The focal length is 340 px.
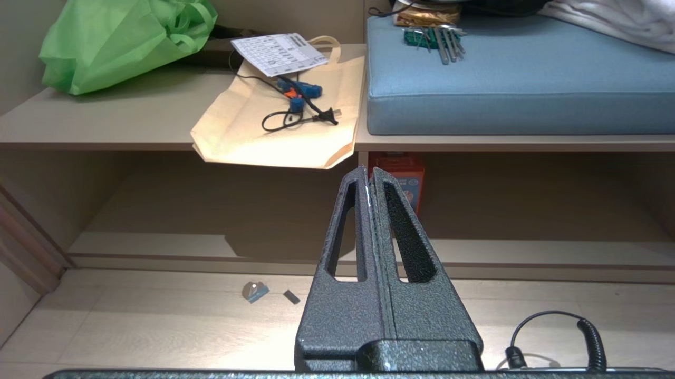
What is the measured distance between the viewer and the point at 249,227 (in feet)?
3.12

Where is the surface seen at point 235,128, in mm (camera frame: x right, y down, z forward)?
(-201, -124, 668)

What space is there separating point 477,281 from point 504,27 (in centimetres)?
60.8

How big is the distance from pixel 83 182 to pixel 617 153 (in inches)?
61.66

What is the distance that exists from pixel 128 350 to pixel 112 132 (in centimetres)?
49.8

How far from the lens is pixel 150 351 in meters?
0.79

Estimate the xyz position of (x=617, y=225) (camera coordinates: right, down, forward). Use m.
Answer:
(0.736, 0.086, 0.905)

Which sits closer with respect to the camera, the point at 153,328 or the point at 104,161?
the point at 153,328

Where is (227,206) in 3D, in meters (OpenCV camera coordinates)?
(-0.329, 0.039, 1.011)

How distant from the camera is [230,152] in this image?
1.987 ft

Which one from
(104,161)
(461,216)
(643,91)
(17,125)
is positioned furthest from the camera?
(104,161)

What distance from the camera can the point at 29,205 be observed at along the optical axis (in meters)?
0.82

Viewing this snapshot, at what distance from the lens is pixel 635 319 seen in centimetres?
80.0

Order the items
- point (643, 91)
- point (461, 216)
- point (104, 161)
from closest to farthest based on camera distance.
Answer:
point (643, 91)
point (461, 216)
point (104, 161)

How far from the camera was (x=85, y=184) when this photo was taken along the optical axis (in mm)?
967

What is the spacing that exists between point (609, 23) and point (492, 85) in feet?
1.11

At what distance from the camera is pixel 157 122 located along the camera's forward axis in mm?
710

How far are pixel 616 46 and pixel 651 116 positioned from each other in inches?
6.57

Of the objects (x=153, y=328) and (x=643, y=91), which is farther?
(x=153, y=328)

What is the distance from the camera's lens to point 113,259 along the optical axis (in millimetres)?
919

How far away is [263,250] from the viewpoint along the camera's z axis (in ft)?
2.95

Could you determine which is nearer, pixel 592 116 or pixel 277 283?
pixel 592 116

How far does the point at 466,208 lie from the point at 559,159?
15.44 inches
